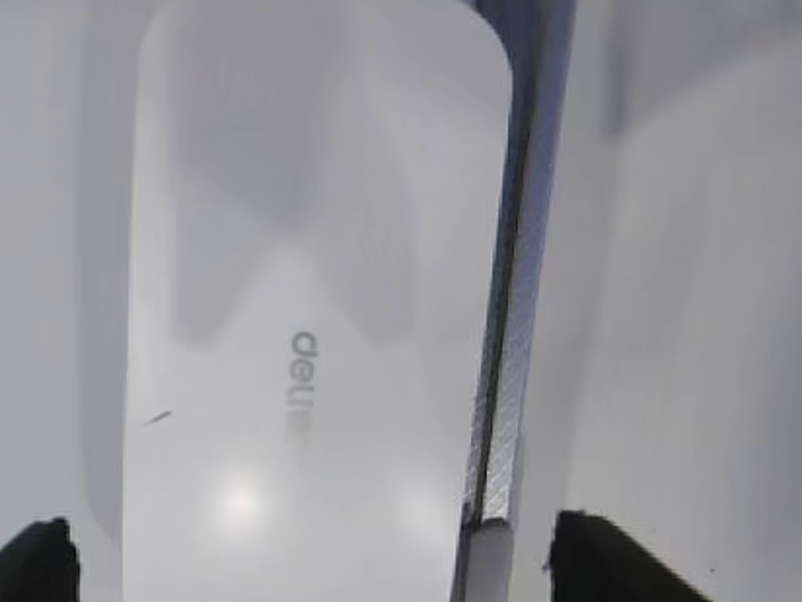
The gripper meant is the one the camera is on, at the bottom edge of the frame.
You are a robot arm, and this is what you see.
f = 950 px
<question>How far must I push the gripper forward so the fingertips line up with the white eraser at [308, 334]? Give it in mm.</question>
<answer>49mm</answer>
